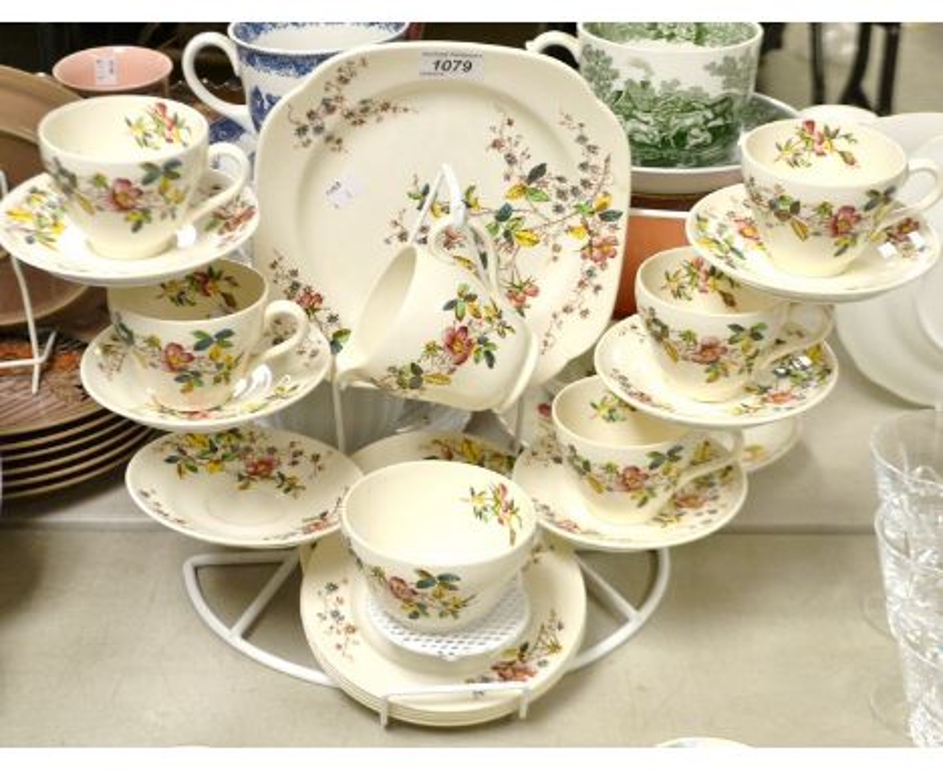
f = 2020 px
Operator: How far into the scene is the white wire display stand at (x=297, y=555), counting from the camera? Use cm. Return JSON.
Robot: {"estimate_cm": 125.0}
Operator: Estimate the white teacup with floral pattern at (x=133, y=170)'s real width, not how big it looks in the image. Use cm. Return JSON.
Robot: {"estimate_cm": 8.8}
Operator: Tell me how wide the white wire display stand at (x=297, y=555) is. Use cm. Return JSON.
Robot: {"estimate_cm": 29.6}
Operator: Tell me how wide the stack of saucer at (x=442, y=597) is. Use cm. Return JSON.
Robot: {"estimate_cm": 16.1}
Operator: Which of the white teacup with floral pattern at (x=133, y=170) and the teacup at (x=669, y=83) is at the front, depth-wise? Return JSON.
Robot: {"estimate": "white teacup with floral pattern"}
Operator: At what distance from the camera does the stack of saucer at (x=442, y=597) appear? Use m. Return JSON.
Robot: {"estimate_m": 1.106}
